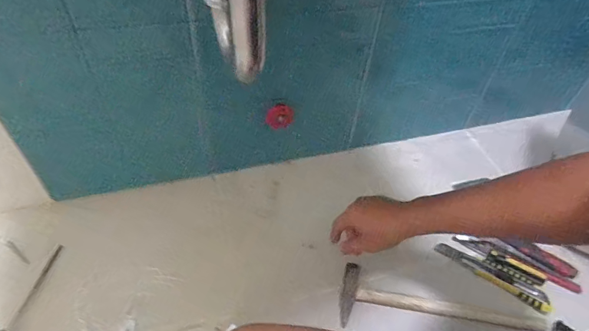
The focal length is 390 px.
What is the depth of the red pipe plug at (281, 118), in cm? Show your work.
Edges: (265, 116), (294, 116)
Real size ≈ 5.4 cm
Size in pixels = 294 - 265 = 29 px
Distance from the camera = focal length * real size / size in pixels = 390 * 5.4 / 29 = 72.6 cm
